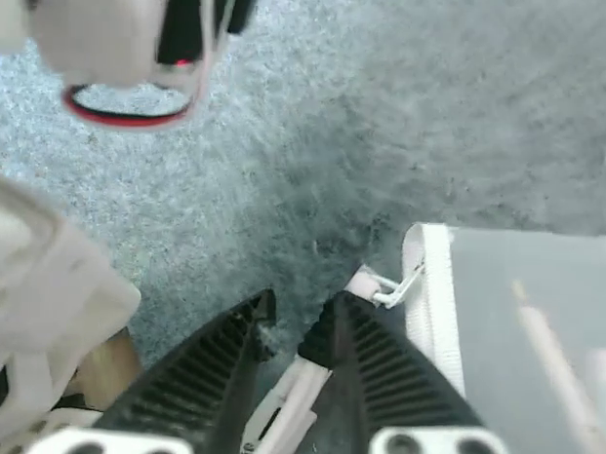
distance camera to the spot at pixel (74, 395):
0.189 metres.
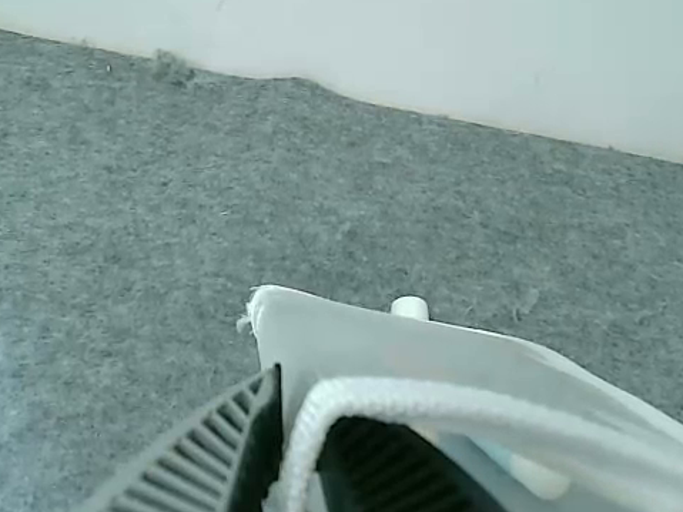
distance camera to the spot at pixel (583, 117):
0.406 metres.
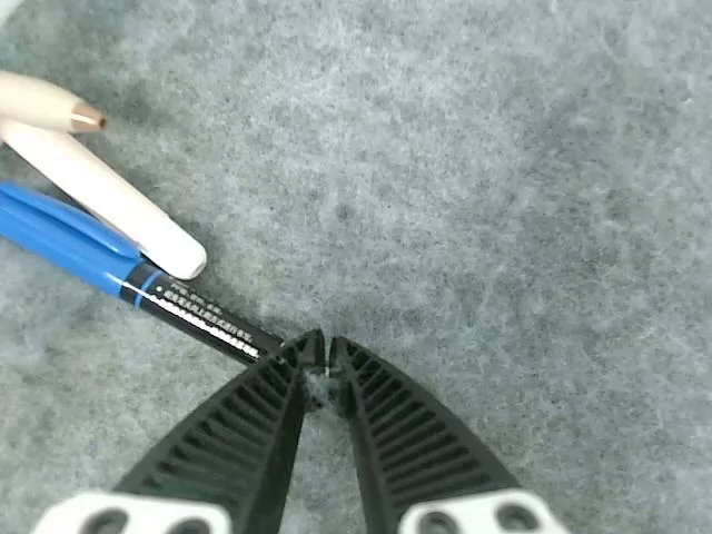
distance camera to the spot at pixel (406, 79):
0.151 metres.
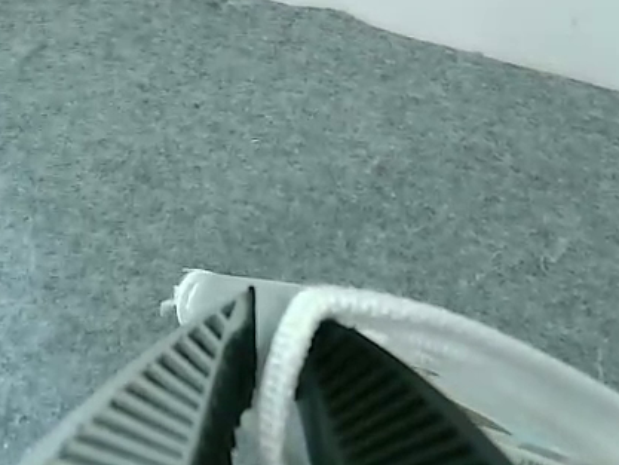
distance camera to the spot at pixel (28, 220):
0.328 metres.
